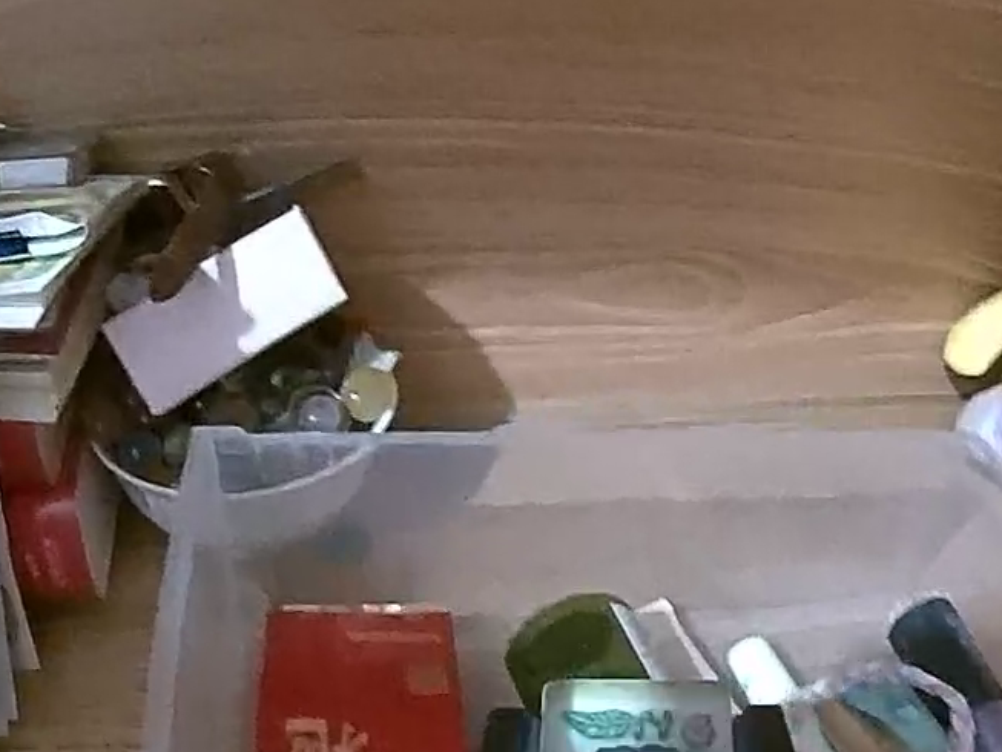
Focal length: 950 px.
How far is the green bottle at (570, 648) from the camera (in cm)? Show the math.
Actual size ≈ 3.4 cm
Opposite edges: (506, 669), (624, 631)
Apparent size = sqrt((624 - 506)^2 + (669 - 631)^2) = 124 px
Depth = focal length * actual size / apparent size = 950 * 3.4 / 124 = 26.0 cm
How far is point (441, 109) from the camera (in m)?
0.319
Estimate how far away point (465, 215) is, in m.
0.348
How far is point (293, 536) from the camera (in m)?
0.273
